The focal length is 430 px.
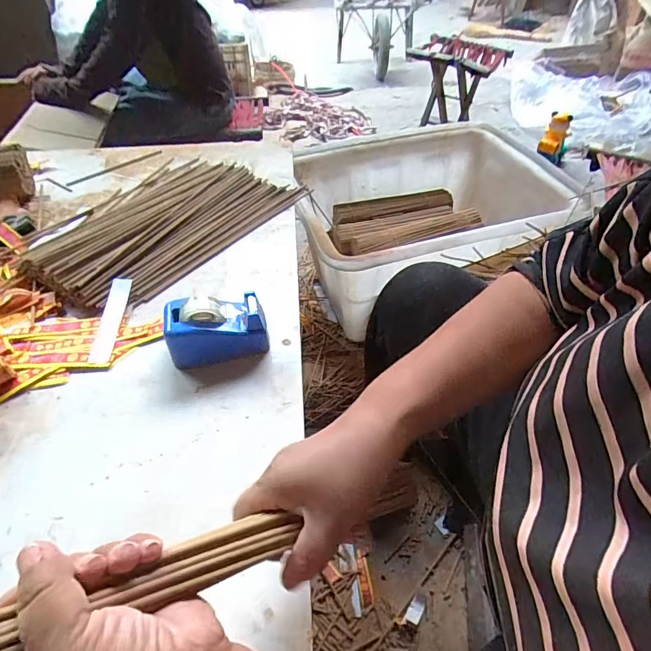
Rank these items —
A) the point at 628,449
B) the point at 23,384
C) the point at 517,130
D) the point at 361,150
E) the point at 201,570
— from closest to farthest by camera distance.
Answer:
1. the point at 628,449
2. the point at 201,570
3. the point at 23,384
4. the point at 361,150
5. the point at 517,130

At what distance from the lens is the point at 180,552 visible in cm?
22.7

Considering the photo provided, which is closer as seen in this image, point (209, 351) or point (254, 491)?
point (254, 491)

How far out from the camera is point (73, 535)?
0.339 metres

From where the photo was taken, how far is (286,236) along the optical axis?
0.606 meters

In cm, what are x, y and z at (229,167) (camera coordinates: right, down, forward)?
(-14.8, -24.3, 66.9)

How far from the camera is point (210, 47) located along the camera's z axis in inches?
40.50

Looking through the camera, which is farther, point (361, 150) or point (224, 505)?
point (361, 150)

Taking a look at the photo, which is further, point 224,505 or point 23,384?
point 23,384

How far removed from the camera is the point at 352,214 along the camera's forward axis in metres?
1.044

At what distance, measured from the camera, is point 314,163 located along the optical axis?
102.1cm

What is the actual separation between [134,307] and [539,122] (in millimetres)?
1803

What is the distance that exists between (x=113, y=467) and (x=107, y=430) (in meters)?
0.040

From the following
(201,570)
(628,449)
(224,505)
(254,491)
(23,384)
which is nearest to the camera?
(628,449)

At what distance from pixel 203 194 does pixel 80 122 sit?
580mm

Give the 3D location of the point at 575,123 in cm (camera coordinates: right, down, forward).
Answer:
(87.6, -70.9, 152.3)

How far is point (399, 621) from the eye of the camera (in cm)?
65.8

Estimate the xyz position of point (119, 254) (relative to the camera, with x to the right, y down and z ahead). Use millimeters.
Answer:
(-261, -90, 548)

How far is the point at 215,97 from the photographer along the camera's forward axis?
111.4 cm

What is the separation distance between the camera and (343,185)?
1.054 metres

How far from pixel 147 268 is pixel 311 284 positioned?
24.85 inches

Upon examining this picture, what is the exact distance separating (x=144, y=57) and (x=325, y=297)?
708 mm

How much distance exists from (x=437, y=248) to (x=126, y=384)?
0.559 m
